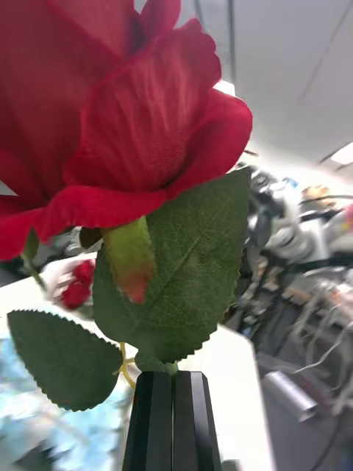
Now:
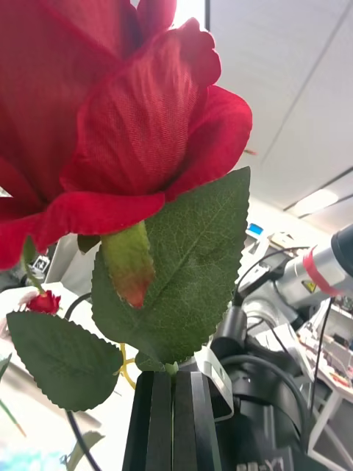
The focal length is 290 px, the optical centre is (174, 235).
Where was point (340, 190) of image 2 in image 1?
out of view
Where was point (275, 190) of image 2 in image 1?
[308, 142]
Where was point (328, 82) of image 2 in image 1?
out of view
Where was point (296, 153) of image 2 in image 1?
[332, 98]
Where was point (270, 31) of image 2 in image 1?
out of view
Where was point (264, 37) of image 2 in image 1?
out of view
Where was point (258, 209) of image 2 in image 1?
[290, 164]
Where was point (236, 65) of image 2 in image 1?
[260, 3]
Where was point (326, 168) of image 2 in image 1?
out of view
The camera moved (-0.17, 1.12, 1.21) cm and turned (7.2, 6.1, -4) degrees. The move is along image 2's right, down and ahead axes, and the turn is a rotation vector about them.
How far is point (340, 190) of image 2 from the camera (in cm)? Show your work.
Same point in image 1: out of view, so can't triangulate
Depth by eye: about 378.2 cm
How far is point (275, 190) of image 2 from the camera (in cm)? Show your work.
Same point in image 1: (308, 142)
Lens distortion: small
With the camera's turn undone = (308, 142) rotated by (-7.2, -6.1, 4) degrees = (273, 192)
Disparity in x = 273 - 275 = -2 px, too small to triangulate
Depth by eye: about 473.3 cm
